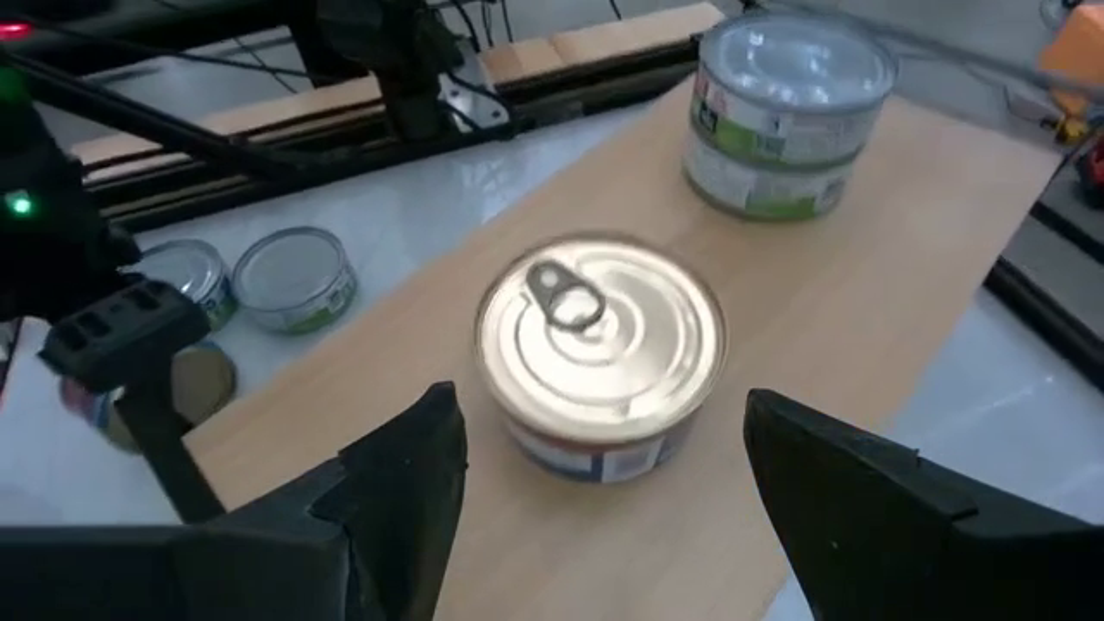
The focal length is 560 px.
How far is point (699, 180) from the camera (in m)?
0.278
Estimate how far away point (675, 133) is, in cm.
32.5
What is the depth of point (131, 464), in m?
0.375
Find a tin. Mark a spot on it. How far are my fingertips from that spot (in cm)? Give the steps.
Where the fingertips would meet: pixel (616, 409), depth ≈ 10.9 cm
Tin: pixel (599, 325), depth ≈ 18.9 cm
Forward = object depth - fingertip depth = 18.9 - 10.9 = 8.0 cm
Right of the fingertips ≈ 0.2 cm
Down from the fingertips ≈ -1.5 cm
Total distance = √(forward² + right² + down²) = √(8.0² + 0.2² + (-1.5)²) = 8.1 cm
